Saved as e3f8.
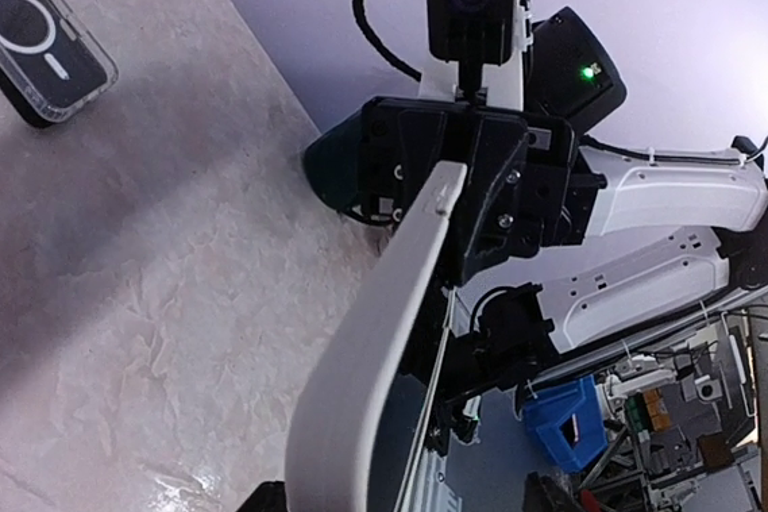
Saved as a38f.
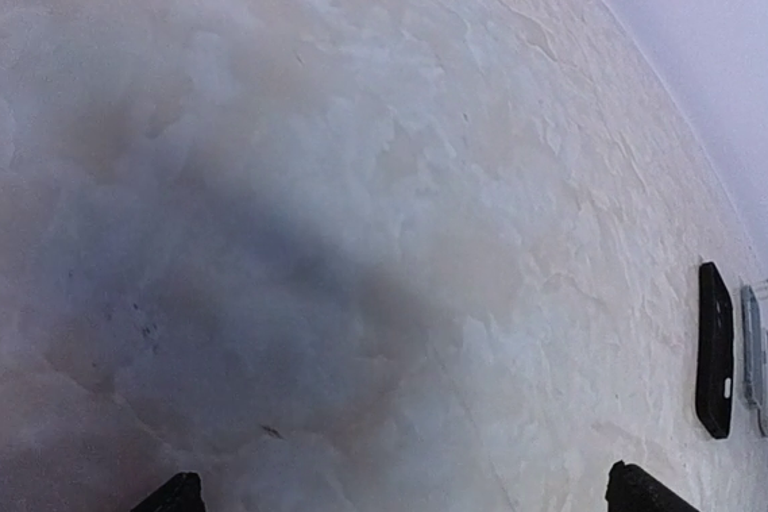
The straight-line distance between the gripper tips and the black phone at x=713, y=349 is 35.5 cm.
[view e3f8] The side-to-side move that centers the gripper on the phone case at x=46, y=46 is 21.8 cm left.
